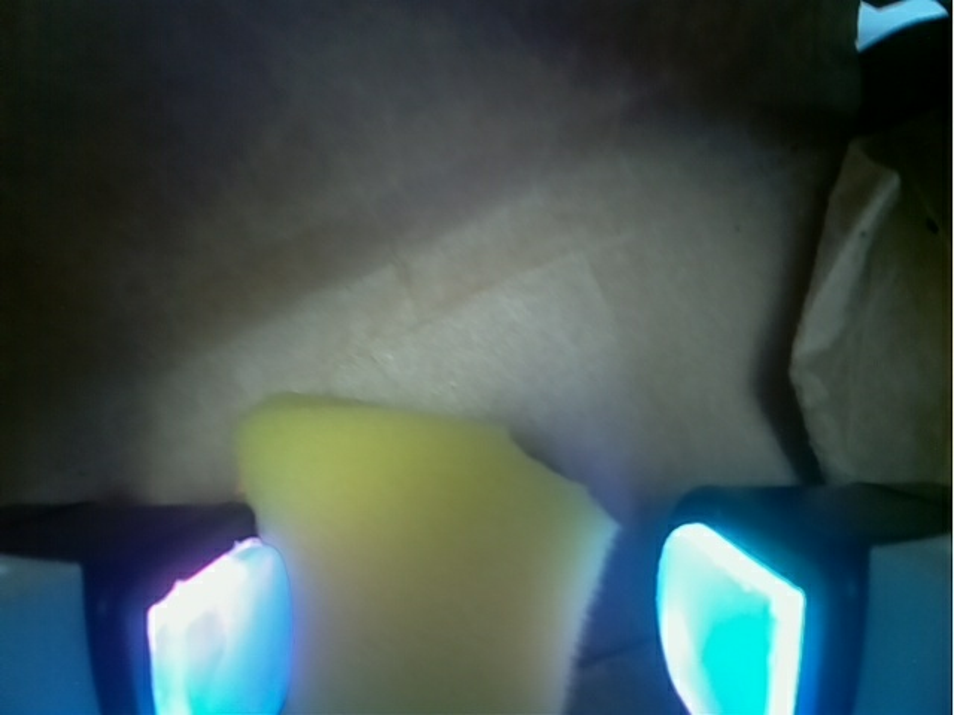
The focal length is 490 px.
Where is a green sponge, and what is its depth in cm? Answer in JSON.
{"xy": [444, 557], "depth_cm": 7.6}
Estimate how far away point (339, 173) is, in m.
0.07
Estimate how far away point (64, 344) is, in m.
0.07
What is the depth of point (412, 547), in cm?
7.6
